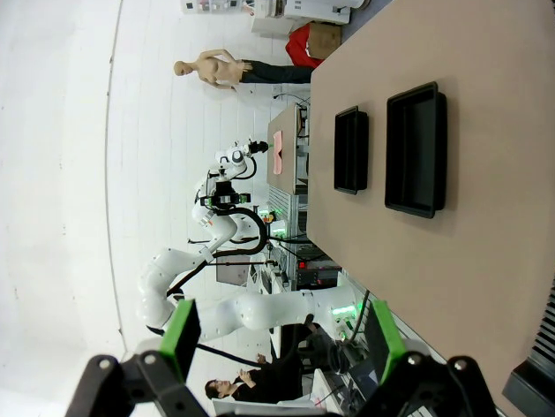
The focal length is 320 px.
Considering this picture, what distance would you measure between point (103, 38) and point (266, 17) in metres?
1.857

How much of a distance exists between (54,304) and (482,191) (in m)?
4.001

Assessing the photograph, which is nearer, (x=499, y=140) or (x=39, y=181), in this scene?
(x=499, y=140)

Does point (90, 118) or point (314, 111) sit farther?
point (90, 118)

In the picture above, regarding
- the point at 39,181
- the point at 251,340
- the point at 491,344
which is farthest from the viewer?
the point at 251,340

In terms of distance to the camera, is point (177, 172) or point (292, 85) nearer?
point (177, 172)

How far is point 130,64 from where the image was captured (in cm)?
300.4

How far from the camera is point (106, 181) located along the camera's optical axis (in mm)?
3047

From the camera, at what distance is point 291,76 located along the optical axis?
3.139 m

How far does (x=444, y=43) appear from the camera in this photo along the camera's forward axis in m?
0.376

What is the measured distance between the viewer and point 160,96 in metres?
3.149

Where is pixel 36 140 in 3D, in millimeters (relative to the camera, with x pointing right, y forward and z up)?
(-2664, 2727, 769)

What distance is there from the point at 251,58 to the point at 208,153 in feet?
4.020

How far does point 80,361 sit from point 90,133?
8.866ft

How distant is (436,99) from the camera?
1.234ft

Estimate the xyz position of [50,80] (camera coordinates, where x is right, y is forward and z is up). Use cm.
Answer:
(-255.2, 270.8, 145.9)

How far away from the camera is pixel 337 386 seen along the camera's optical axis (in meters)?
1.103

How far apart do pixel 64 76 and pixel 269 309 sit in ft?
11.454

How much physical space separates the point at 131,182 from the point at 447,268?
129.83 inches

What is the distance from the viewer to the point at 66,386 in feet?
9.654

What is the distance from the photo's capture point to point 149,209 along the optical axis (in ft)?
10.547

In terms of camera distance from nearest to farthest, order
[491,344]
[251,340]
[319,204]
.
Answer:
[491,344], [319,204], [251,340]

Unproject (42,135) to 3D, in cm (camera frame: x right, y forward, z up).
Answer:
(-258.5, 274.6, 82.3)
